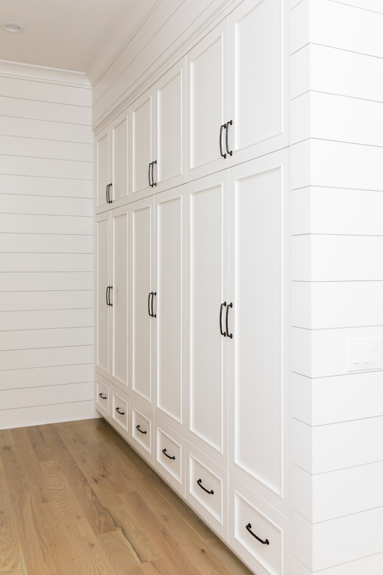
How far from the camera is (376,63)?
149cm

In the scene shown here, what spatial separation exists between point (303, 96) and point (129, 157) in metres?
1.76

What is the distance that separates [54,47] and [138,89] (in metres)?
0.92

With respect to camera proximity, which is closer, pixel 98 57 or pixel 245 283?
pixel 245 283

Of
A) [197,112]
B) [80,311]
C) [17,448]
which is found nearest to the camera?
[197,112]

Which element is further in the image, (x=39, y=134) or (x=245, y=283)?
(x=39, y=134)

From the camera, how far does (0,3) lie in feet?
8.77

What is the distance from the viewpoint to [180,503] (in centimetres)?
244

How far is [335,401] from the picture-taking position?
1.43 metres

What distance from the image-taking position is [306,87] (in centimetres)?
140

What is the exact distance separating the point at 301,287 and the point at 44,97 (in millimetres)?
3069

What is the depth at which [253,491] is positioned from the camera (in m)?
1.72

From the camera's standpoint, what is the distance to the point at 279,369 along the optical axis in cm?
157

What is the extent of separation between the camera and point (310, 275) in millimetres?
1390

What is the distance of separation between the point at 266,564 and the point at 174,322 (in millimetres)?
1136

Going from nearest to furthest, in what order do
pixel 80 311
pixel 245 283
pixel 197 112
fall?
pixel 245 283, pixel 197 112, pixel 80 311

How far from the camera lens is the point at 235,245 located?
5.96 ft

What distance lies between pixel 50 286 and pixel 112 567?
2286mm

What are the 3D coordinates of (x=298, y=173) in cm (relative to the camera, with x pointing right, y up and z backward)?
(33, 35, -143)

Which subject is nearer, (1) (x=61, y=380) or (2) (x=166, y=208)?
(2) (x=166, y=208)

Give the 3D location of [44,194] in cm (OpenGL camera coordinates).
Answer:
(-115, 73, -370)

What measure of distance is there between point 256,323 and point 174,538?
113cm

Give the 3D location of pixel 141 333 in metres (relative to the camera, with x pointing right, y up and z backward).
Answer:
(-0.30, -0.28, -2.85)
